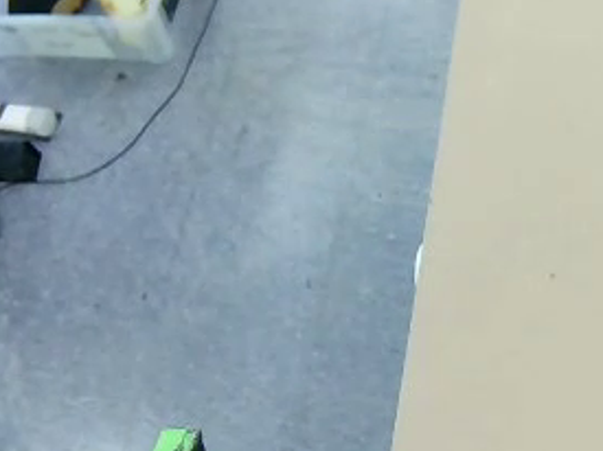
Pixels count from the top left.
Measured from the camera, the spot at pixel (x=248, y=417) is 1.42 metres away.
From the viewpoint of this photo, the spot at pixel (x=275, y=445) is 1.39 metres away.
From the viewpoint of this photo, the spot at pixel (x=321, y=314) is 1.46 metres away.
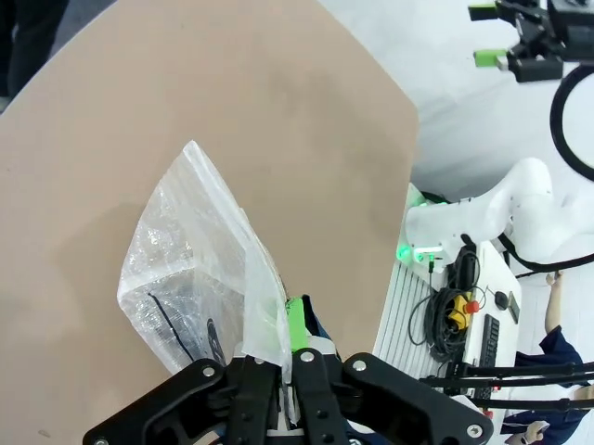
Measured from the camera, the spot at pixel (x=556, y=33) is 0.23 metres away.
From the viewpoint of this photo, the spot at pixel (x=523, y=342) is 1.67 metres away.
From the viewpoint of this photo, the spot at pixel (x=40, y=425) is 0.22 metres away.
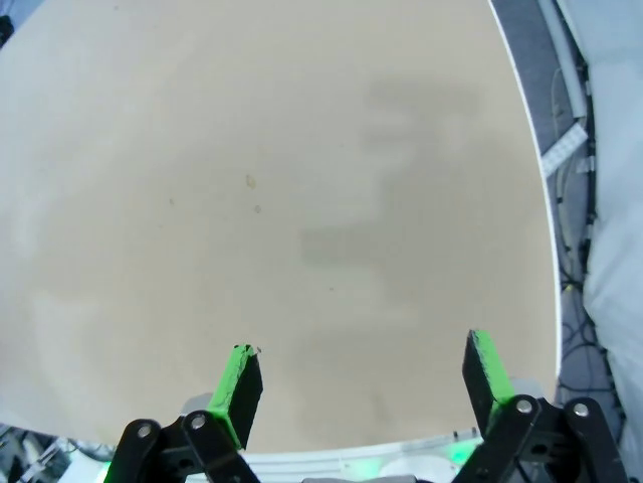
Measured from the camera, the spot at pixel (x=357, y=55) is 0.24 metres away.
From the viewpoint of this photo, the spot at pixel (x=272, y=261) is 0.30 metres away.
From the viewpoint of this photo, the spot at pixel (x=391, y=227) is 0.27 metres away.
